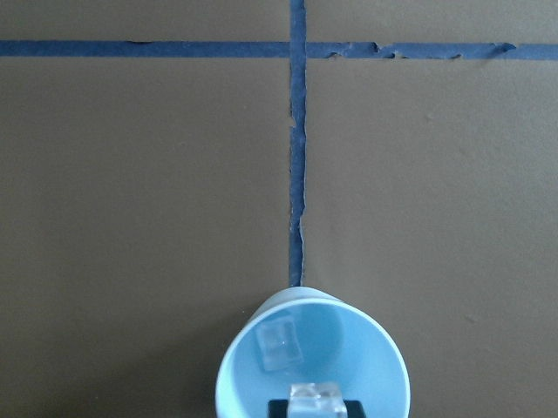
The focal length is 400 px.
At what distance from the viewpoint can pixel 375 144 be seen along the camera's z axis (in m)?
0.243

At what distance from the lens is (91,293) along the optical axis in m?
0.240

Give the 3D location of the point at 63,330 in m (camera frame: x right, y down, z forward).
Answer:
(-0.129, 0.073, 0.240)

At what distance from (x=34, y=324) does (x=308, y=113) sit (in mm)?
207

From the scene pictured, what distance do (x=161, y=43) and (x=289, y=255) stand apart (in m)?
0.149

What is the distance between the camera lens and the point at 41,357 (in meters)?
0.239

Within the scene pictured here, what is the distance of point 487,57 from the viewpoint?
0.803 feet

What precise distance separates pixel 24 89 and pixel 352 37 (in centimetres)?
19.9

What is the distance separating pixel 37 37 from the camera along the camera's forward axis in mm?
241

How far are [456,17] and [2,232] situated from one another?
0.993 feet

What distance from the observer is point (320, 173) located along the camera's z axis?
0.243 metres

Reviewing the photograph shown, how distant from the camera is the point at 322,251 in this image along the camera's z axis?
0.796 ft

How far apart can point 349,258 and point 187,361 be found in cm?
11.5

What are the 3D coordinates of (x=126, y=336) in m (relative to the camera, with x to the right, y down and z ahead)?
(-0.091, 0.077, 0.240)

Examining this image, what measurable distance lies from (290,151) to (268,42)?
0.067 m

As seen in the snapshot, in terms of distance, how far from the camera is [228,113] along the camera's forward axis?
0.242 meters

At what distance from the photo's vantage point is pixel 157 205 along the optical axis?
241 millimetres

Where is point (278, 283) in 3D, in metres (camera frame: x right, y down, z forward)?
(-0.001, 0.046, 0.242)
